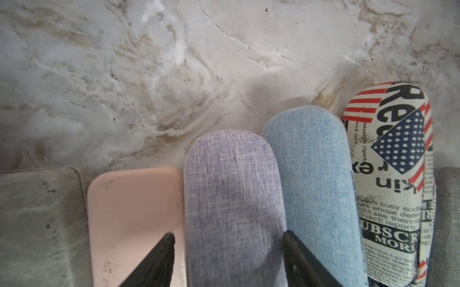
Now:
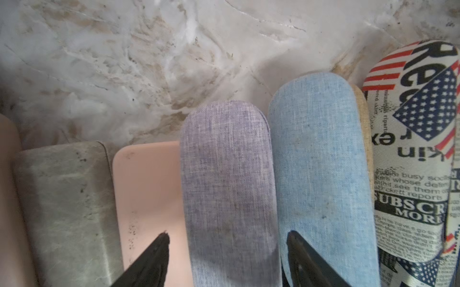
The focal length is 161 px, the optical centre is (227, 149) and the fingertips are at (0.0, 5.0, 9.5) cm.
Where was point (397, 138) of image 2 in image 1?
[375, 169]
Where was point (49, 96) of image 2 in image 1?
[13, 112]
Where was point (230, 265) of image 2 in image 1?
out of view
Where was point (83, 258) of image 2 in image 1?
out of view
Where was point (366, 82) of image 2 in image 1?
[346, 112]
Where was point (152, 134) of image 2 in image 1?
[135, 156]
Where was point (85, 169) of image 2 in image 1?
[54, 202]
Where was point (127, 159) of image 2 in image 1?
[105, 188]
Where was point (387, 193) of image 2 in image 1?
[367, 220]
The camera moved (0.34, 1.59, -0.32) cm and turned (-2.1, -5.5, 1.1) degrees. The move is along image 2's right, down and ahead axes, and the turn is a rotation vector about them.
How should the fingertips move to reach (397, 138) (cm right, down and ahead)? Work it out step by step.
In image 1: (375, 169)
Lens distortion: small
Corrected for the turn = (375, 169) rotated by (2.1, 5.5, -1.1) degrees = (406, 161)
Disparity in y = 161 − 138 = 23 px
Pixels from centre = 161 − 149 = 12 px
Depth = (focal length × move down − pixels from centre × move ahead) ÷ disparity = (161 × 1.59 − 12 × (-0.32)) ÷ 23 = (255.99 − (-3.84)) ÷ 23 = 259.83 ÷ 23 = 11.3 cm
Right of the camera = (x − centre x) × depth ÷ focal length = (397 − 227) × 11.3 ÷ 161 = 11.9 cm
Down from the camera = (y − centre y) × depth ÷ focal length = (138 − 149) × 11.3 ÷ 161 = -0.8 cm
From the fingertips = (right, down, depth) − fingertips = (11.9, -0.8, 11.3) − (0.0, 5.0, 9.5) = (11.9, -5.8, 1.8) cm
Between the fingers? no
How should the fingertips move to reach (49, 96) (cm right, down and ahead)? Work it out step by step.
In image 1: (13, 112)
Lens distortion: small, but non-square pixels can throw off triangulation
Depth ≈ 15.3 cm
Right of the camera ≈ -16.9 cm
Down from the camera ≈ -4.7 cm
From the fingertips = (right, down, depth) − fingertips = (-16.9, -4.7, 15.3) − (0.0, 5.0, 9.5) = (-16.9, -9.7, 5.8) cm
Between the fingers? no
